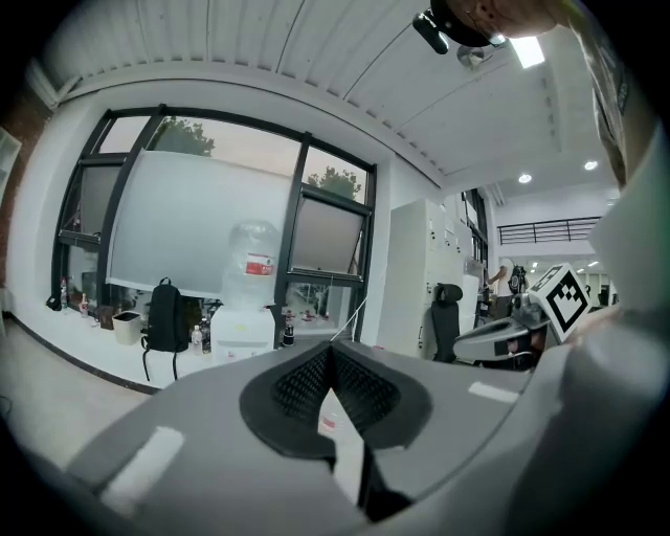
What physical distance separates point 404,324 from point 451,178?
2.430 metres

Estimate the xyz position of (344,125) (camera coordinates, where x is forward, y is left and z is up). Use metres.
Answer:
(1.304, -0.144, 1.455)

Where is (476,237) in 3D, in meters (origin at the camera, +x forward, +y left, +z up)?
(3.546, -4.200, 0.823)

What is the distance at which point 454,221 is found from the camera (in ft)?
4.728

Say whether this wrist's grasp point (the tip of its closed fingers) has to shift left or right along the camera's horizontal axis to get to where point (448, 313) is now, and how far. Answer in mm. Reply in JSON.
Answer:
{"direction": "right", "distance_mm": 980}

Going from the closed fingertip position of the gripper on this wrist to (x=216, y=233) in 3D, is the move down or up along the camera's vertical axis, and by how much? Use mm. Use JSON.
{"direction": "up", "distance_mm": 318}

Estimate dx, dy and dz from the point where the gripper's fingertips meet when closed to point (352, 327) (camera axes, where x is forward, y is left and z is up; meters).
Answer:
(1.659, -0.241, -0.672)

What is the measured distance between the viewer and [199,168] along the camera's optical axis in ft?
3.354

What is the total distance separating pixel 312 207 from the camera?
153.8 cm

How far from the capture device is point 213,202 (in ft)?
3.622

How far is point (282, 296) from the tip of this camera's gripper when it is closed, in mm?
1290

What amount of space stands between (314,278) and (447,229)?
1.392 m

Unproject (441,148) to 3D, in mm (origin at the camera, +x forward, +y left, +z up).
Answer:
(1565, -1482, 1584)

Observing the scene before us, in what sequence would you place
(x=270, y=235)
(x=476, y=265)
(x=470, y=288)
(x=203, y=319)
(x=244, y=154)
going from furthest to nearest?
(x=476, y=265) > (x=470, y=288) > (x=244, y=154) > (x=203, y=319) > (x=270, y=235)

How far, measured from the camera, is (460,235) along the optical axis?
1480mm

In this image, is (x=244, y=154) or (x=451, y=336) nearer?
(x=451, y=336)

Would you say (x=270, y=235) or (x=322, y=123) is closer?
(x=270, y=235)

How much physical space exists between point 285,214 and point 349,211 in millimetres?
725

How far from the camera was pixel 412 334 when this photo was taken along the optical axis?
3.683 ft

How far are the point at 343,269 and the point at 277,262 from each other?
0.815 metres

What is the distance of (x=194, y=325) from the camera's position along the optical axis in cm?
101.7

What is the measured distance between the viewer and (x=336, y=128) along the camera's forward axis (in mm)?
1331

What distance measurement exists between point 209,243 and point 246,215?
0.392 metres

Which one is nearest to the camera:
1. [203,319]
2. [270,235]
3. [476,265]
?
[270,235]

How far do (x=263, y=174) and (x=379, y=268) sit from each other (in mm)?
1470

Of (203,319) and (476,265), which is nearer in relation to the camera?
(203,319)

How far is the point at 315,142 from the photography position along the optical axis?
4.920 ft
